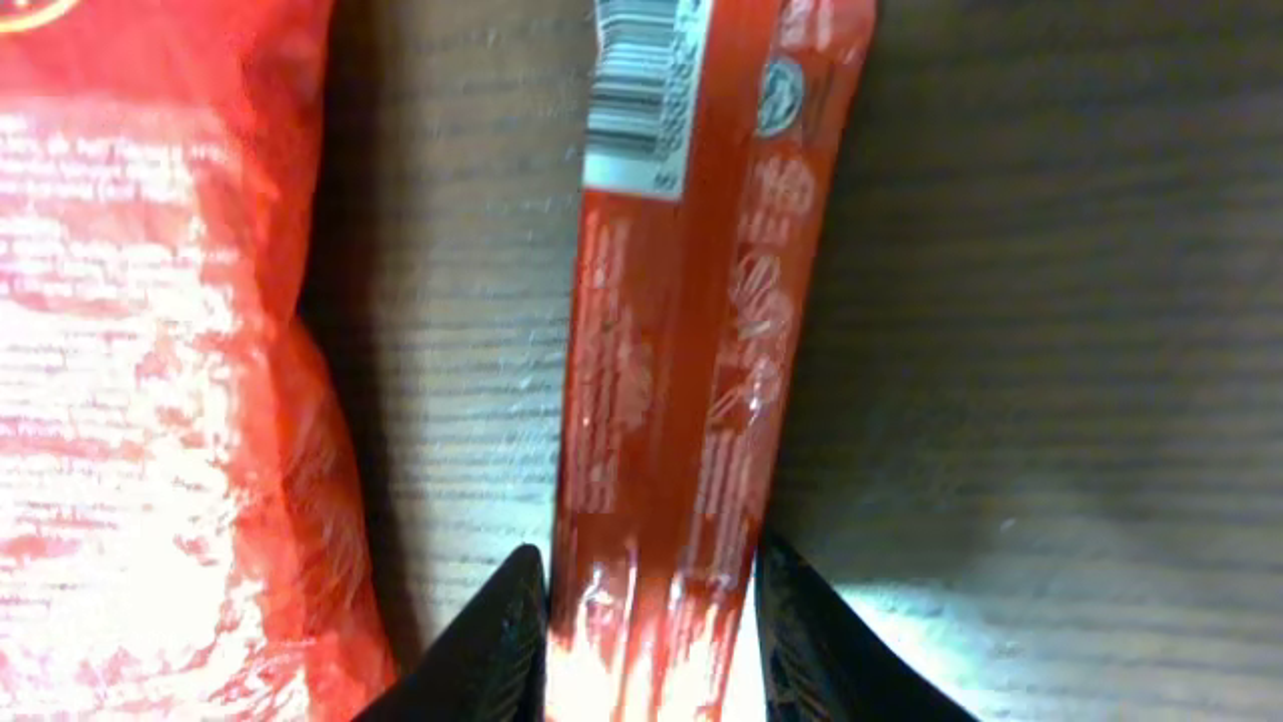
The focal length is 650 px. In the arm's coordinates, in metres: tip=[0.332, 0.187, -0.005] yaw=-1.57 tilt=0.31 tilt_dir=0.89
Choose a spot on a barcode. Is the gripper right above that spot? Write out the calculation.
Barcode: at (652, 31)
Where the gripper would land: (634, 596)
Error right in the picture: about 0.004 m
Error up in the picture: about 0.073 m
Picture right, in the arm's axes = (cos(yaw), sin(yaw)) = (cos(-1.57), sin(-1.57)) = (0.001, -1.000)
Picture up, in the arm's axes = (-sin(yaw), cos(yaw)) = (1.000, 0.001)
Move = error right * picture right + error up * picture up = 0.004 * (0.001, -1.000) + 0.073 * (1.000, 0.001) = (0.073, -0.004) m
Target = tip + move = (0.332, 0.187) + (0.073, -0.004) = (0.405, 0.183) m
Distance to move = sqrt(0.073^2 + (-0.004)^2) = 0.073 m
Lined up (within 0.02 m)? 0.073 >= 0.02, so no
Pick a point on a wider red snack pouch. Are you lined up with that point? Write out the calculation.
Wider red snack pouch: at (189, 612)
Where the gripper would land: (634, 596)
Error right in the picture: about -0.052 m
Error up in the picture: about 0.005 m (measured parallel to the ground, though from here the point appears below the landing spot)
Picture right, in the arm's axes = (cos(yaw), sin(yaw)) = (cos(-1.57), sin(-1.57)) = (0.001, -1.000)
Picture up, in the arm's axes = (-sin(yaw), cos(yaw)) = (1.000, 0.001)
Move = error right * picture right + error up * picture up = -0.052 * (0.001, -1.000) + 0.005 * (1.000, 0.001) = (0.005, 0.052) m
Target = tip + move = (0.332, 0.187) + (0.005, 0.052) = (0.337, 0.239) m
Distance to move = sqrt(0.005^2 + 0.052^2) = 0.052 m
Lined up (within 0.02 m)? 0.052 >= 0.02, so no
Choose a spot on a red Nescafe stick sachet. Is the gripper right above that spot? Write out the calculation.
Red Nescafe stick sachet: at (728, 73)
Where the gripper would land: (634, 596)
Error right in the picture: about 0.012 m
Error up in the picture: about 0.069 m
Picture right, in the arm's axes = (cos(yaw), sin(yaw)) = (cos(-1.57), sin(-1.57)) = (0.001, -1.000)
Picture up, in the arm's axes = (-sin(yaw), cos(yaw)) = (1.000, 0.001)
Move = error right * picture right + error up * picture up = 0.012 * (0.001, -1.000) + 0.069 * (1.000, 0.001) = (0.069, -0.012) m
Target = tip + move = (0.332, 0.187) + (0.069, -0.012) = (0.401, 0.175) m
Distance to move = sqrt(0.069^2 + (-0.012)^2) = 0.070 m
Lined up (within 0.02 m)? 0.070 >= 0.02, so no
